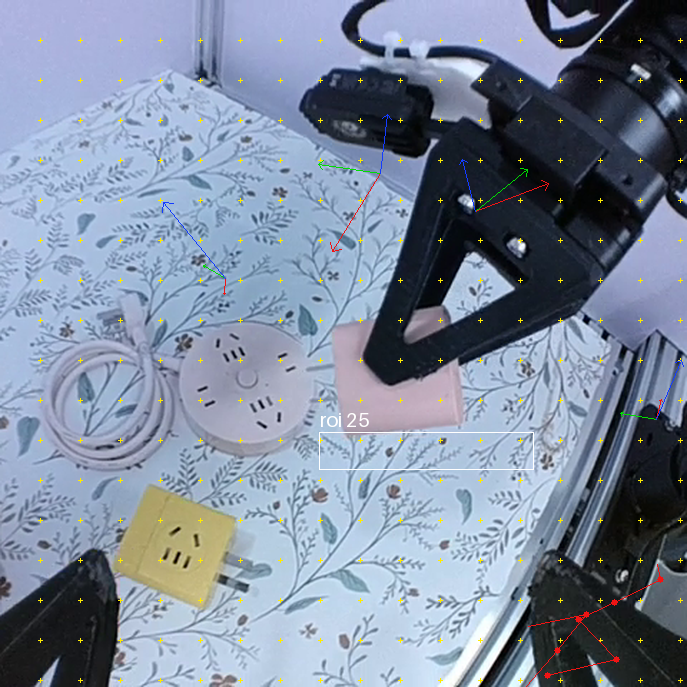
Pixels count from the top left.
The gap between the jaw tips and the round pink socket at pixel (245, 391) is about 0.263 m.
